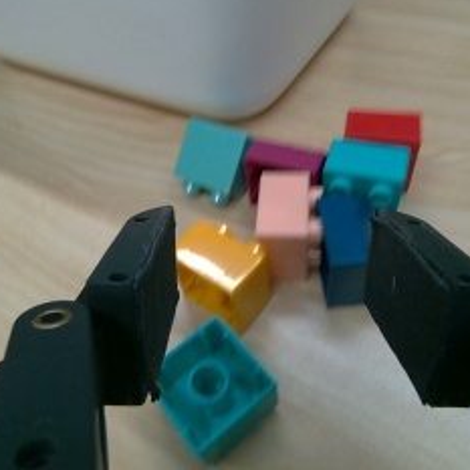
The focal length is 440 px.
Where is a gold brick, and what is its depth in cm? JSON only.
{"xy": [220, 275], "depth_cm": 15.0}
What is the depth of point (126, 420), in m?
0.156
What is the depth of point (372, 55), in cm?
27.6
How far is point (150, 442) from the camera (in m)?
0.150
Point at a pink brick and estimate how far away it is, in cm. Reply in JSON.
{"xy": [285, 222], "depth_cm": 16.1}
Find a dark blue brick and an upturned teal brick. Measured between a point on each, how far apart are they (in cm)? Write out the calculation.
Dark blue brick: at (343, 247), depth ≈ 15.1 cm
Upturned teal brick: at (216, 386), depth ≈ 14.5 cm
Gap in the image plane ≈ 6.3 cm
Depth gap = 15.1 - 14.5 = 0.6 cm
Straight-line distance = √(gap in the image plane² + depth gap²) = √(6.3² + 0.6²) = 6.3 cm
